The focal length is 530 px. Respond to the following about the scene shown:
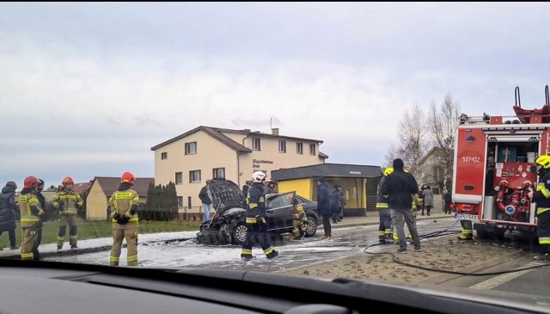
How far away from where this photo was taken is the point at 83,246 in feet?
41.7

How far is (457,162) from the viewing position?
1184 centimetres

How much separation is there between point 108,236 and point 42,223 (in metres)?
1.51

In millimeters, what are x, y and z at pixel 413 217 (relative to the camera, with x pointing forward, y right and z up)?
(10578, 2788, -1208)

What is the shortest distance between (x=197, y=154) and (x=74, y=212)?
19296mm

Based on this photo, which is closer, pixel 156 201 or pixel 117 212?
pixel 117 212

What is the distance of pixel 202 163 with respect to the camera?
3206 cm

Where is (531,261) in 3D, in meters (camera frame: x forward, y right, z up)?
(9.33, 4.54, -1.86)

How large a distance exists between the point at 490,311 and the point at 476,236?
493 inches

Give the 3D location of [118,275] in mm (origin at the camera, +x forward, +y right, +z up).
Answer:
(2477, -738, -558)

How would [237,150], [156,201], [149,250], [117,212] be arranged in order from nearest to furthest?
[117,212]
[149,250]
[156,201]
[237,150]

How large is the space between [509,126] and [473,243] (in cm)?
267

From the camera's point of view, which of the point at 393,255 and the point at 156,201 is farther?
the point at 156,201

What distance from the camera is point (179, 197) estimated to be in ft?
76.5

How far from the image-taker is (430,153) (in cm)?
2080

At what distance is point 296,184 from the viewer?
26375mm

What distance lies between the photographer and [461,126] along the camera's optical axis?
38.9 feet

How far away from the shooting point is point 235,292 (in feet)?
6.23

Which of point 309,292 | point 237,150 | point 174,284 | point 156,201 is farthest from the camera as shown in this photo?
point 237,150

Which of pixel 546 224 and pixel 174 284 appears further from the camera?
pixel 546 224

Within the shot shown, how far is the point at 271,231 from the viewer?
14.8 meters

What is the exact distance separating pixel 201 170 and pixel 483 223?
22.5 metres

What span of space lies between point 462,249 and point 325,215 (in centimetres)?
420
